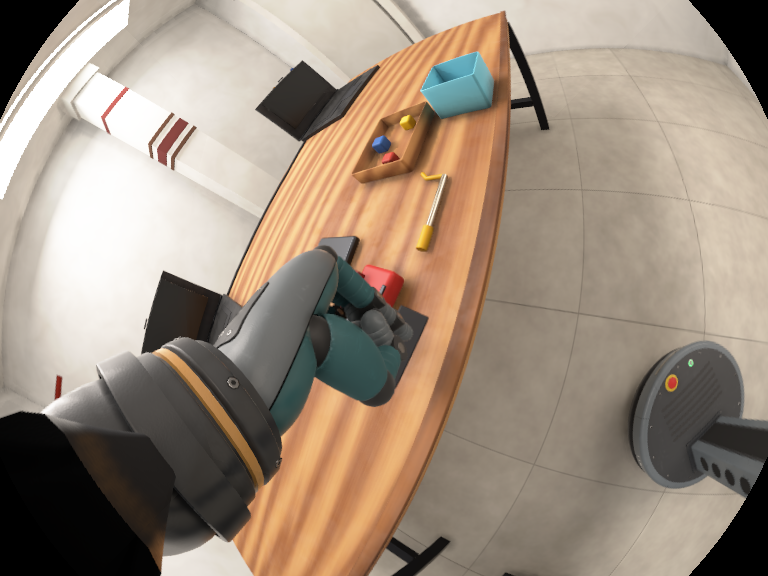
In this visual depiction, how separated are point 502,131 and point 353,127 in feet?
2.053

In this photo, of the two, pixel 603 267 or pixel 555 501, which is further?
pixel 603 267

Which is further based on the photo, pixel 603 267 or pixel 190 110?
pixel 190 110

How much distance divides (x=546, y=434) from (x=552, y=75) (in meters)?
2.322

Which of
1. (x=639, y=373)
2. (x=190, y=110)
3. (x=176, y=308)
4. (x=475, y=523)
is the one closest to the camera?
(x=639, y=373)

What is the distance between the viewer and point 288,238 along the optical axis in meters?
0.748

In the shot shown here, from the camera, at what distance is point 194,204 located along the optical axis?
1.888 meters

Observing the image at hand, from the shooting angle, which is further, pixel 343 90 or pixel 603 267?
pixel 343 90

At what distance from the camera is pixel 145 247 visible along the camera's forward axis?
157.8 cm

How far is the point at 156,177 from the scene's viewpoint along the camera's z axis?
1.531 meters

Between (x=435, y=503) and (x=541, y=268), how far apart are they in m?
1.119

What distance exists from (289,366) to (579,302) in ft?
3.455

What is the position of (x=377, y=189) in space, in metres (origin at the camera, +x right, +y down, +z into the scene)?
(-0.014, -0.218, 0.531)

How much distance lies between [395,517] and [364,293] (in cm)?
32.0

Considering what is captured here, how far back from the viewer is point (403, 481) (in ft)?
0.858

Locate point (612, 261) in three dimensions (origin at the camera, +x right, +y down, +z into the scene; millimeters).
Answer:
(916, -106, 716)

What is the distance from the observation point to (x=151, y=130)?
3.612 feet

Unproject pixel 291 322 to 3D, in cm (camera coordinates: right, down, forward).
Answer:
(-3.3, 1.2, 8.7)

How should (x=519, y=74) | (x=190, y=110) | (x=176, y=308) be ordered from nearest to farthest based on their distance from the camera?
(x=176, y=308) → (x=519, y=74) → (x=190, y=110)

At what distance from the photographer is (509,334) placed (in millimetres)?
925

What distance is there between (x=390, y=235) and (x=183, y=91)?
3.018 m

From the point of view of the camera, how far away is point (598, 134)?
0.846 metres

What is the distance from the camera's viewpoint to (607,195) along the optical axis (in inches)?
30.65
